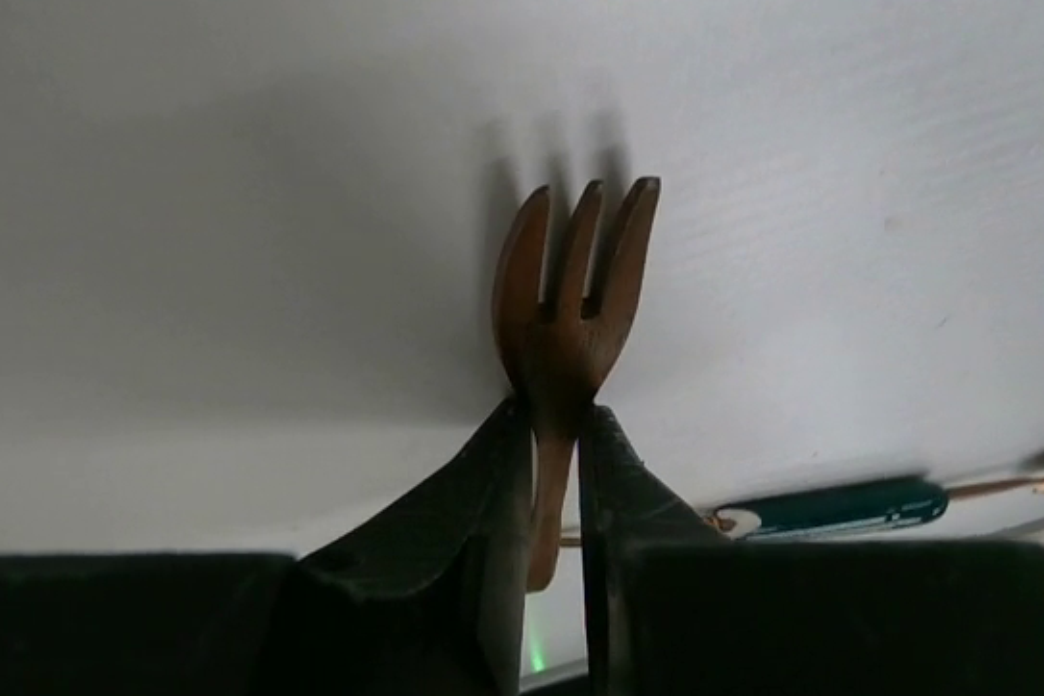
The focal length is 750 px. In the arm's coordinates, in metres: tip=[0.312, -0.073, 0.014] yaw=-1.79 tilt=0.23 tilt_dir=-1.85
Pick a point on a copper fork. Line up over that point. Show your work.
Copper fork: pixel (562, 335)
Where the gripper would land: (551, 410)
Error right in the picture ≈ 0.002 m
Error up in the picture ≈ 0.029 m
Picture right, in the arm's axes = (cos(yaw), sin(yaw)) = (cos(-1.79), sin(-1.79)) = (-0.217, -0.976)
Picture up, in the arm's axes = (-sin(yaw), cos(yaw)) = (0.976, -0.217)
Move = error right × picture right + error up × picture up = 0.002 × (-0.217, -0.976) + 0.029 × (0.976, -0.217) = (0.028, -0.008) m
Goal = tip + move = (0.312, -0.073) + (0.028, -0.008) = (0.340, -0.081) m
Length of the move = √(0.028² + (-0.008)²) = 0.029 m
Lined up before moving (within 0.02 m)? 0.029 ≥ 0.02, so no
